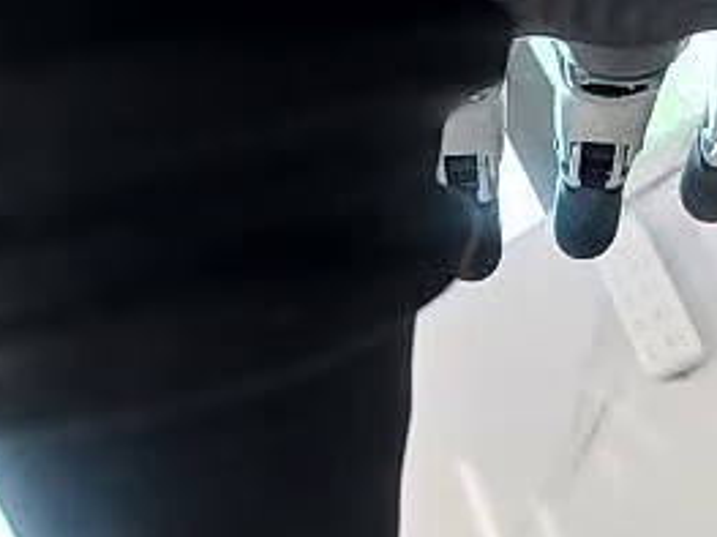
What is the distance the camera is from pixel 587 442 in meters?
0.798

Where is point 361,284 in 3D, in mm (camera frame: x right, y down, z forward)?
(0, 1, 65)

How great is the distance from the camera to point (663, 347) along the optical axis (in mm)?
808

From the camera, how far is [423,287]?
0.072 metres

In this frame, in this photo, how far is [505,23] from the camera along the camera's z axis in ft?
0.241

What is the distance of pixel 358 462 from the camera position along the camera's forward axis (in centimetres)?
6.7

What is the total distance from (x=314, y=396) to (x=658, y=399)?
796 millimetres

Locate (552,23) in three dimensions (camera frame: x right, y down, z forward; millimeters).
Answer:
(23, -28, 100)

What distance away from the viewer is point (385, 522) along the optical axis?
70 millimetres

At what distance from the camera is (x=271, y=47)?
0.187ft

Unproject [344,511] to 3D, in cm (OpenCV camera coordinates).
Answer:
(-0.1, 2.0, 6.5)

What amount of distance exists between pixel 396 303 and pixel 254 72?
2.2 cm

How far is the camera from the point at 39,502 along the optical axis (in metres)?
0.063

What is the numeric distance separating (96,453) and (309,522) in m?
0.017

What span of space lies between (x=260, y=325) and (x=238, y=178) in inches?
0.40

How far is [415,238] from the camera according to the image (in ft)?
0.227

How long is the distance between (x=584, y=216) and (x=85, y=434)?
142 mm
